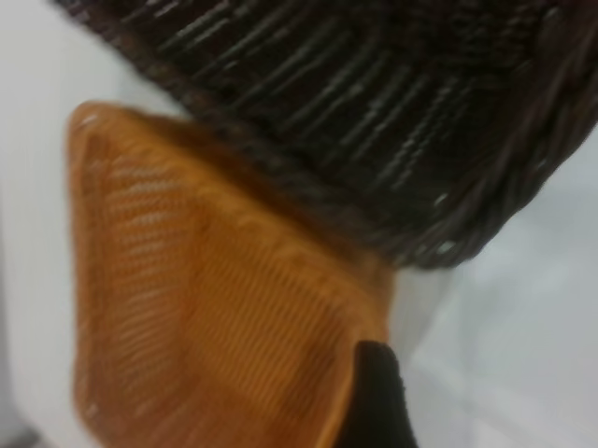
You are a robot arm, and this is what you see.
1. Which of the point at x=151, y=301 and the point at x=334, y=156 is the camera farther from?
It's the point at x=151, y=301.
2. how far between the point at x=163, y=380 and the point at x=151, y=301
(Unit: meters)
Straight line: 0.092 m.
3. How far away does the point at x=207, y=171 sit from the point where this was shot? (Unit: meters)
The depth is 0.255 m.
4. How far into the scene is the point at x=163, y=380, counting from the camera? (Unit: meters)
0.482 m, roughly.
